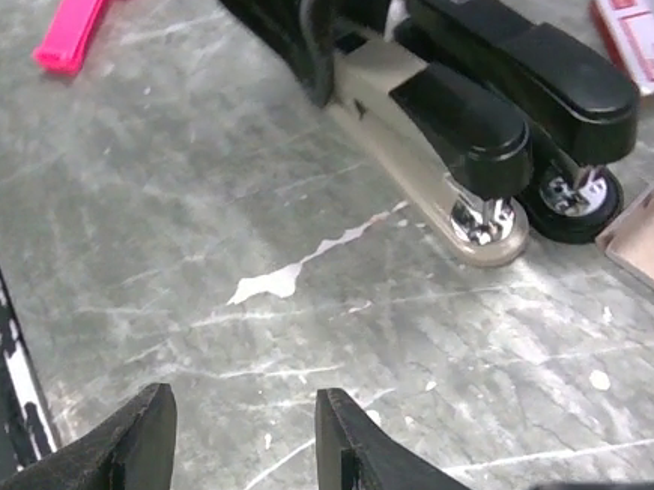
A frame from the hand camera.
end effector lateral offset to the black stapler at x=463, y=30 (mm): right: 90
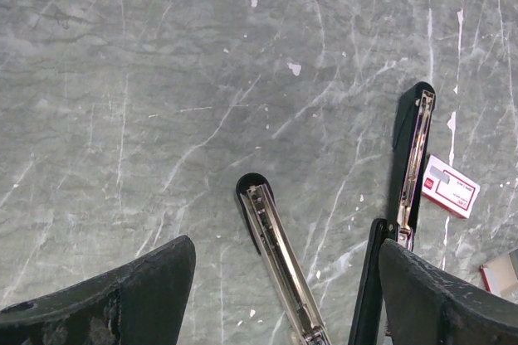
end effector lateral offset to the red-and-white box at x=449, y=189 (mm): right: 155
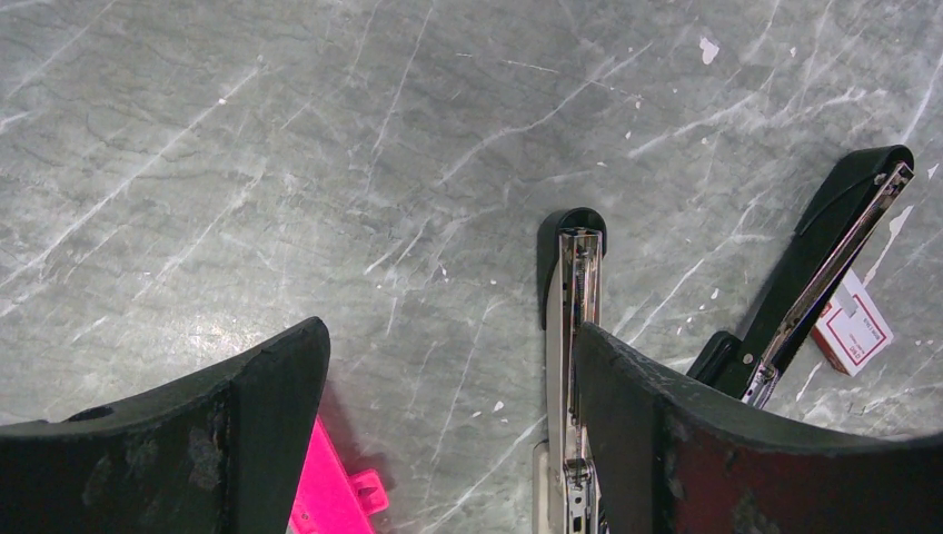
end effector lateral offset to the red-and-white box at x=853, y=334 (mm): right: 247
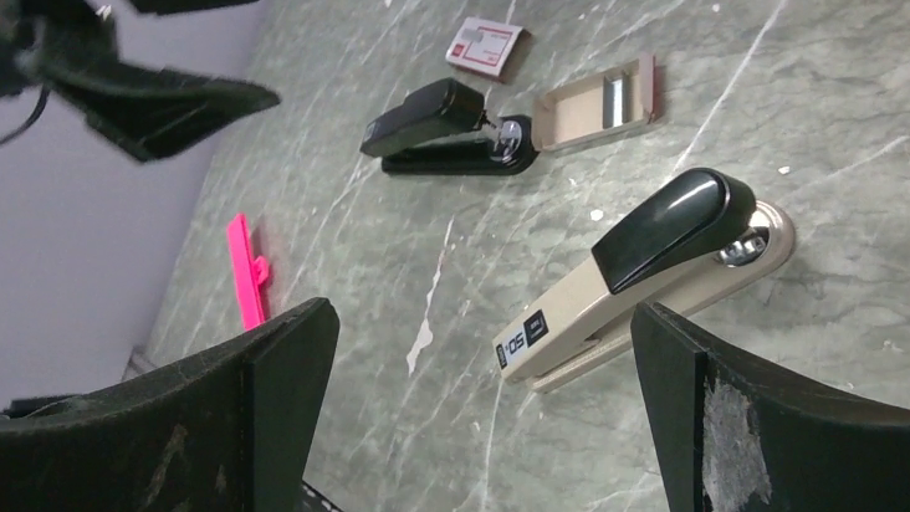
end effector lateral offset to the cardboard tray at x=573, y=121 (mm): right: 48
